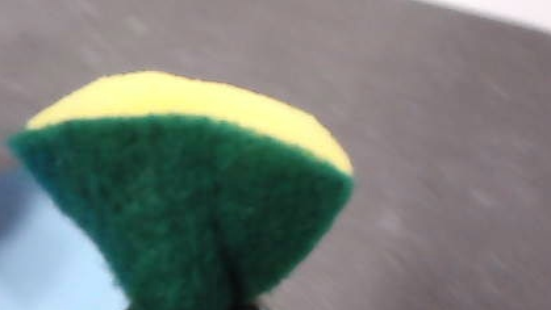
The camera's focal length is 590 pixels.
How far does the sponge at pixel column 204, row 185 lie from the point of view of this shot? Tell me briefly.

The range from the camera to the sponge at pixel column 204, row 185 is 3.7 inches.

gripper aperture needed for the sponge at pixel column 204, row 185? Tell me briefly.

For the sponge at pixel column 204, row 185, the width is 1.9 inches.

